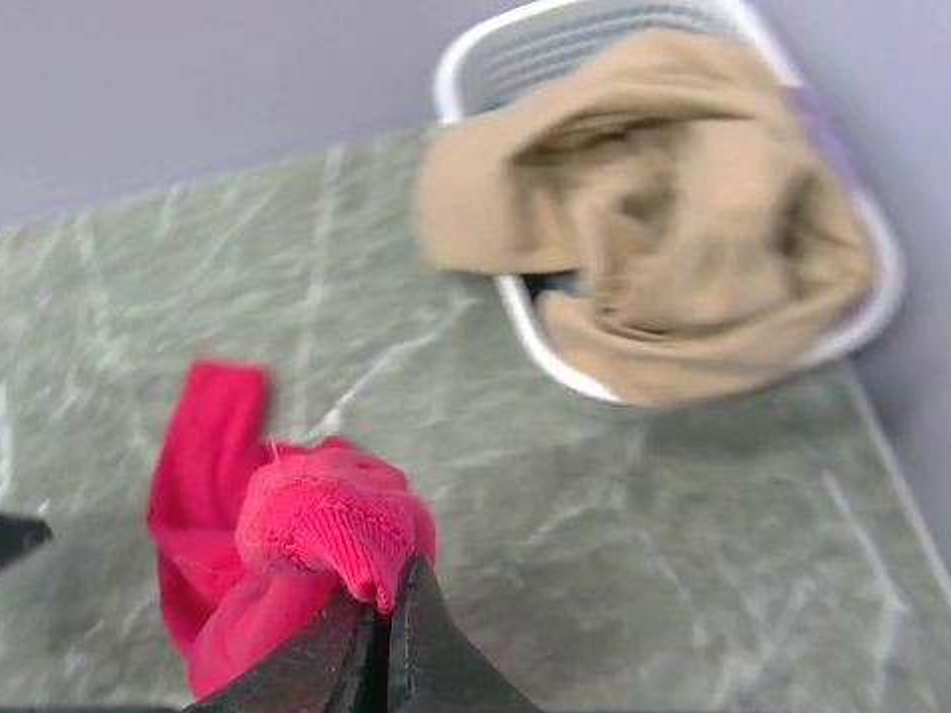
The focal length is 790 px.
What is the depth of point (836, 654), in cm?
48.6
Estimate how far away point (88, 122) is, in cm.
64.2
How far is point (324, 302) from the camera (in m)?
0.636
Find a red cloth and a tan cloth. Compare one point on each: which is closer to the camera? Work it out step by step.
Red cloth: pixel (326, 538), depth: about 13.8 cm
Tan cloth: pixel (658, 170), depth: about 44.9 cm
Compare the depths: 13.8 < 44.9
Closer to the camera: red cloth
